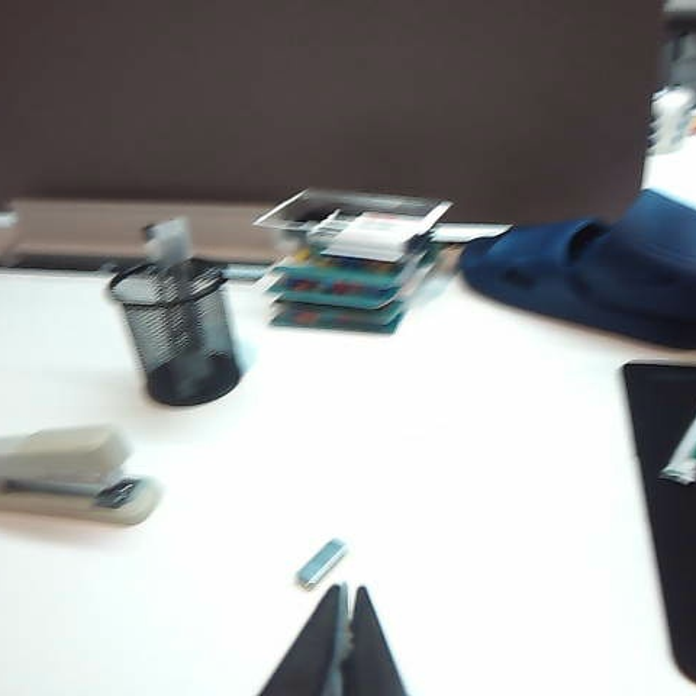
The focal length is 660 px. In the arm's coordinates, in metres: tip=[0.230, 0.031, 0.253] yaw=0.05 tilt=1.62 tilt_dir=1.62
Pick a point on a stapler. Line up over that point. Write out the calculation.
Stapler: pixel (64, 471)
Where the gripper would land: below the picture
Gap right in the picture: about -0.229 m
Gap up in the picture: about 0.263 m
Picture right, in the arm's axes = (cos(yaw), sin(yaw)) = (cos(0.05), sin(0.05)) = (0.999, 0.050)
Picture up, in the arm's axes = (-sin(yaw), cos(yaw)) = (-0.050, 0.999)
Move = gap right * picture right + gap up * picture up = -0.229 * (0.999, 0.050) + 0.263 * (-0.050, 0.999) = (-0.242, 0.251) m
New position = tip + move = (0.230, 0.031) + (-0.242, 0.251) = (-0.012, 0.282) m
Length of the move = sqrt((-0.242)^2 + 0.251^2) = 0.349 m
Lined up before moving (within 0.02 m)? 0.349 >= 0.02, so no
